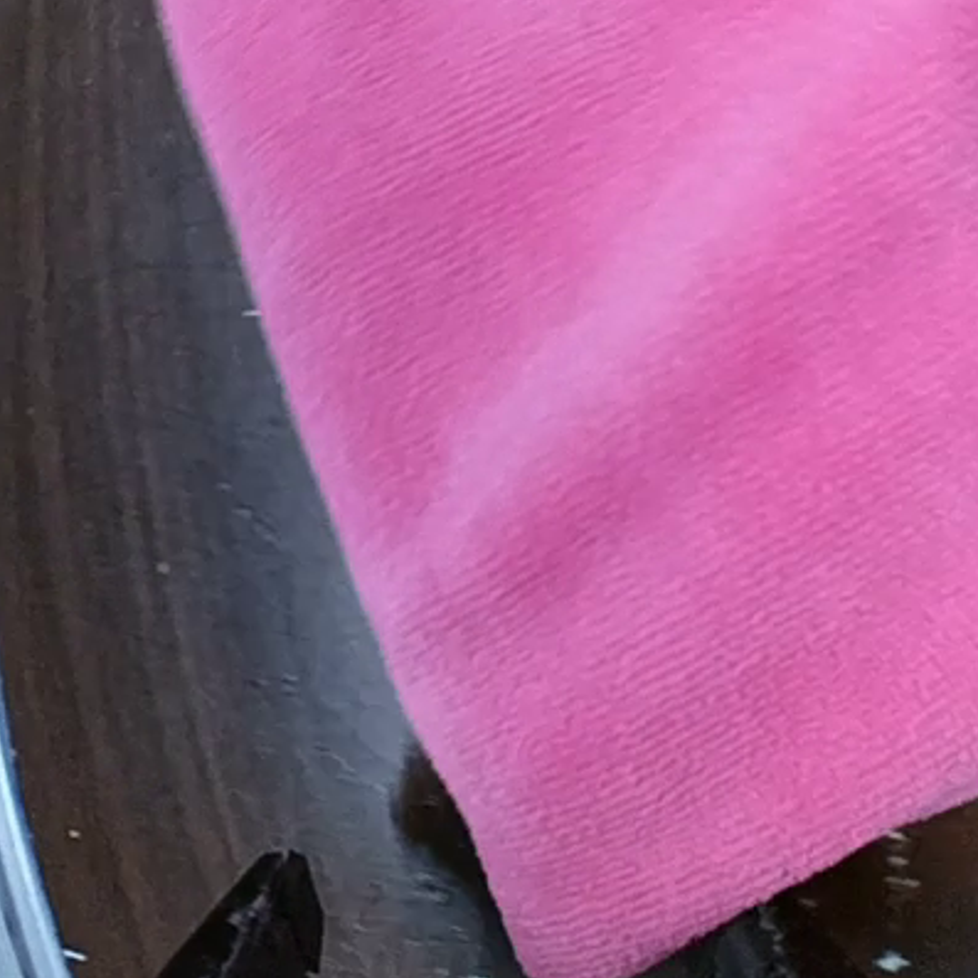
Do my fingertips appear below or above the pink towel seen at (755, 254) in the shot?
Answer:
below
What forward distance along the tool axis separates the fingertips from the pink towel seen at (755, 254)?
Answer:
1.8 cm
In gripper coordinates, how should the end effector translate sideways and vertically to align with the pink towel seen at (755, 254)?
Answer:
right 2.5 cm / up 7.3 cm
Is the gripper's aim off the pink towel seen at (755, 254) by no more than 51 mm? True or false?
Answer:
false
